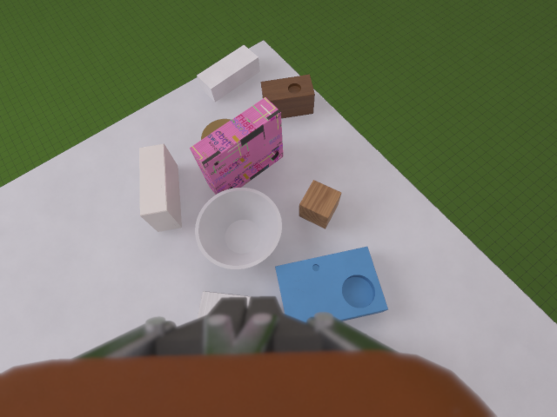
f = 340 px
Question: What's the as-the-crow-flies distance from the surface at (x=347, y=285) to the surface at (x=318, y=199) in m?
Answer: 0.093 m

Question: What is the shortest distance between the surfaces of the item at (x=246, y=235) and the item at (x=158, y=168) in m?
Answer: 0.027 m

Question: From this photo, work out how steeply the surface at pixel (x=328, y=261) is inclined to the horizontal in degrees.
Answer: 0°

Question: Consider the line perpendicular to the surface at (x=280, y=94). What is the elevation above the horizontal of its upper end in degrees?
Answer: 89°

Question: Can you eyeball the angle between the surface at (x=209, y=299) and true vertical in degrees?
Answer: 90°

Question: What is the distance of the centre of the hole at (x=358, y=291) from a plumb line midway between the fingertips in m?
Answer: 0.092 m

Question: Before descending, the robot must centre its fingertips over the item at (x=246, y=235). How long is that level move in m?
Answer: 0.122 m

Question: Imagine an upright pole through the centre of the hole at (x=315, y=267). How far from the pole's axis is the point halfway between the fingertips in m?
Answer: 0.082 m

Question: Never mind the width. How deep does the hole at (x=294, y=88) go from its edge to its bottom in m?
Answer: 0.005 m

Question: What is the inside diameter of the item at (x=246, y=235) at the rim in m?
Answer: 0.083 m

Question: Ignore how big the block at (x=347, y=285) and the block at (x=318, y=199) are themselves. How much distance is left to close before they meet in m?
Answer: 0.035 m

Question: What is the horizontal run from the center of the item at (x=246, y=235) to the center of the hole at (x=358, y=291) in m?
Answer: 0.135 m

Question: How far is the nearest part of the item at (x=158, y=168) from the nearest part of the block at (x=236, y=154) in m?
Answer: 0.036 m

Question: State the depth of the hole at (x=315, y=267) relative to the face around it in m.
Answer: 0.004 m

